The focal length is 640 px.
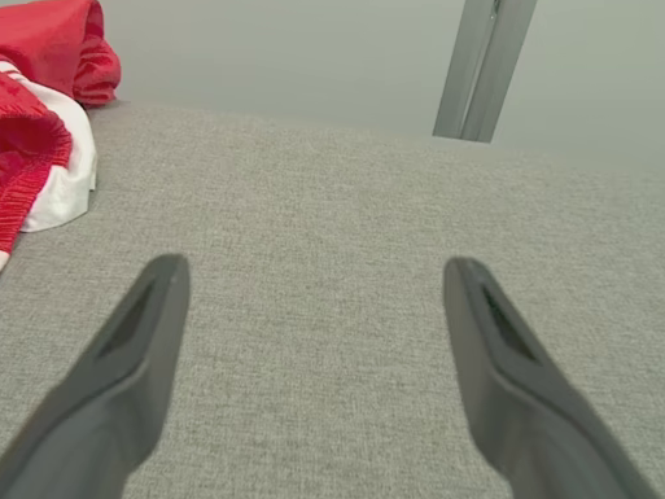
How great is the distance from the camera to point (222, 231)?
0.313 metres

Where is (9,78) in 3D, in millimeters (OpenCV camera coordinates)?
(-166, -88, 315)

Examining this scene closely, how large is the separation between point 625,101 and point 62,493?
2.692ft

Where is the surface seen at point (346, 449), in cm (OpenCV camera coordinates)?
(0.5, 6.9, 22.1)

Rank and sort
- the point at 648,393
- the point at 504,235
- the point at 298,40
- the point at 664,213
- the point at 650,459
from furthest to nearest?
the point at 298,40, the point at 664,213, the point at 504,235, the point at 648,393, the point at 650,459

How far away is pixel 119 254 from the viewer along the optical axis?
286 millimetres

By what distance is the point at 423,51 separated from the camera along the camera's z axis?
730 millimetres

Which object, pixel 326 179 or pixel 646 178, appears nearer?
pixel 326 179

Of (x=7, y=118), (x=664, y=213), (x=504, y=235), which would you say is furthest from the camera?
(x=664, y=213)

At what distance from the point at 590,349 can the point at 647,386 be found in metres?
0.026

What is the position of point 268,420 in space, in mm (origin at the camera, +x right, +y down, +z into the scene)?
(-23, 61, 226)

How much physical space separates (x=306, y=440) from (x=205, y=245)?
0.116 m

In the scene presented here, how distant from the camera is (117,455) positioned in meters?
0.075

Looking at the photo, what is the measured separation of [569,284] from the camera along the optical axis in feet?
1.040

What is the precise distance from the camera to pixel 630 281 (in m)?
0.328

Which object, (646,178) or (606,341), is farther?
(646,178)

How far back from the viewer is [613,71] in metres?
0.747

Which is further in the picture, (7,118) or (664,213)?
(664,213)

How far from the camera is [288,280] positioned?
0.942ft

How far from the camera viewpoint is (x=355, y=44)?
2.372 feet

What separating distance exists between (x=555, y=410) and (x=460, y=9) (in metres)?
0.698

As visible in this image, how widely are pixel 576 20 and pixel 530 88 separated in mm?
87

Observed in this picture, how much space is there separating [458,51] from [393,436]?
59.7cm
